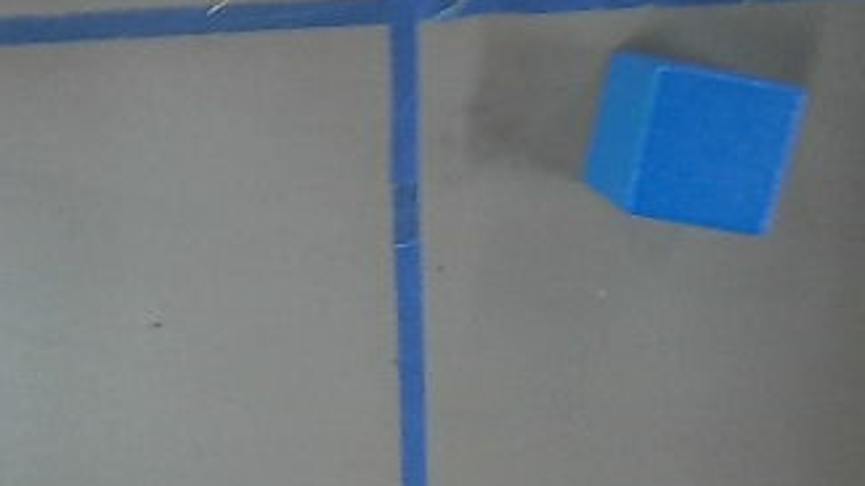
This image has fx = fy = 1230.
Input: Is it false that the blue block located at (691, 144) sits left of the photo's centre?
Output: Yes.
Input: Would a gripper nudging the blue block located at (691, 144) straight to the image's vertical midline push it right or left?
Output: Left.
